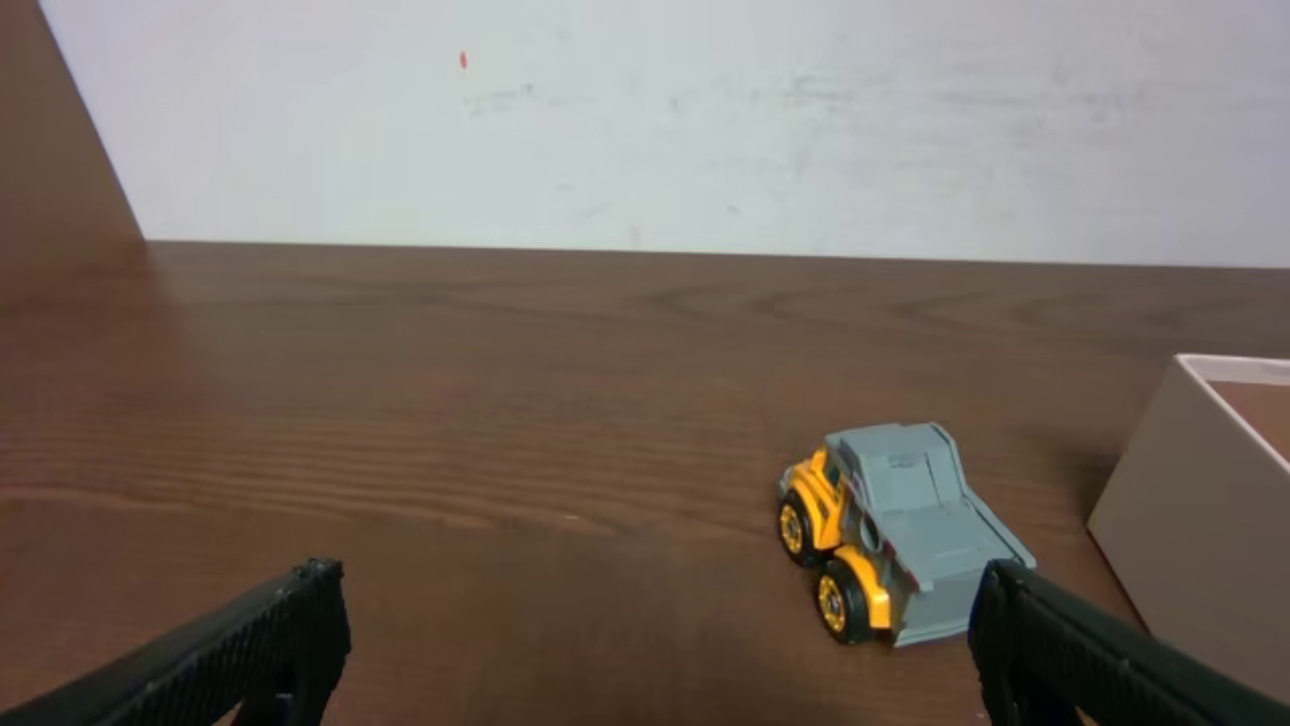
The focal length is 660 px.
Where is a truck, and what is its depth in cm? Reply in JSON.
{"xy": [897, 533], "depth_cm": 24.3}
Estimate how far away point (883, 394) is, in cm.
42.4
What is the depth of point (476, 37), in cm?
53.7
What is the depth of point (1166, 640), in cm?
26.5
